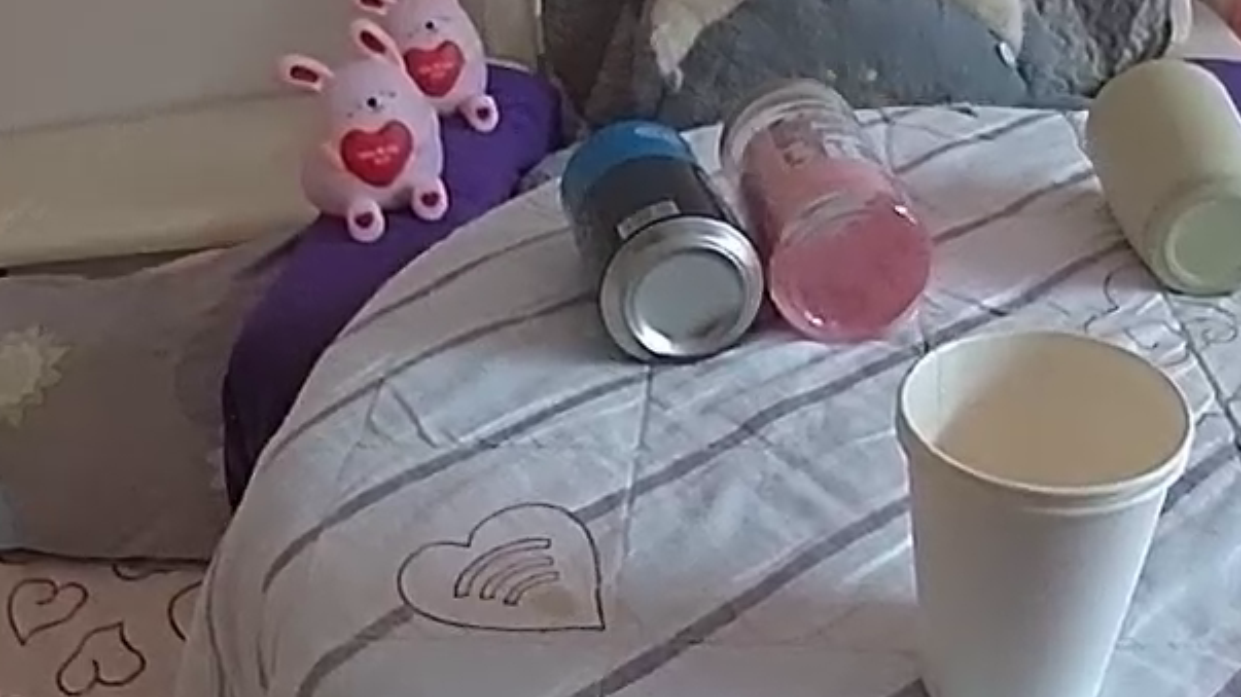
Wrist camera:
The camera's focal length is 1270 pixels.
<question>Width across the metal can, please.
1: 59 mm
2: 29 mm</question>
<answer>1</answer>
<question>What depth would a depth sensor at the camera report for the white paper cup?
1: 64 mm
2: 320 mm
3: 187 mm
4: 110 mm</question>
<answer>2</answer>
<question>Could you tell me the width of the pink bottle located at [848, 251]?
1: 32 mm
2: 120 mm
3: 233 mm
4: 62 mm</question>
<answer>4</answer>
